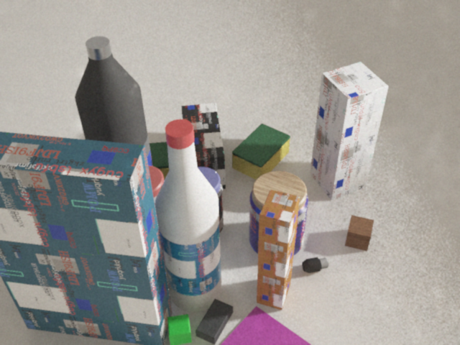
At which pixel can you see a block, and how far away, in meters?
[214, 321], 0.751 meters

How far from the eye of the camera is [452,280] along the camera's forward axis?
812 mm

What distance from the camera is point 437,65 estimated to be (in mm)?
1199

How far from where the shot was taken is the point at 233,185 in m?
0.955

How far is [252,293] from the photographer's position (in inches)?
31.54

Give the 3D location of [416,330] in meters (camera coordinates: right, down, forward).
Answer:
(0.251, 0.212, 0.756)

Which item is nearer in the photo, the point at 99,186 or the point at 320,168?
the point at 99,186

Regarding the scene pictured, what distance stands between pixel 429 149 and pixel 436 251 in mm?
234

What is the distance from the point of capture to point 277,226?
2.166 ft

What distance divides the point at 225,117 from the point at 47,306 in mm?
512

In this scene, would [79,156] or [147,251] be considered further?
[147,251]

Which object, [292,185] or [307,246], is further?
[307,246]

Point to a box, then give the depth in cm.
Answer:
(276, 248), 69.0 cm

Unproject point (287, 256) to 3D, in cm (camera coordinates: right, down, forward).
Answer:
(7.2, 10.6, 70.4)

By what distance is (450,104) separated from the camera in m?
1.102

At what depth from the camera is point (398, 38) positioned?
1.277 meters

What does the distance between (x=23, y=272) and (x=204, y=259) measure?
0.709 ft

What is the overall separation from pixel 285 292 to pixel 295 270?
0.061 meters

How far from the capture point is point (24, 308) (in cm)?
72.8
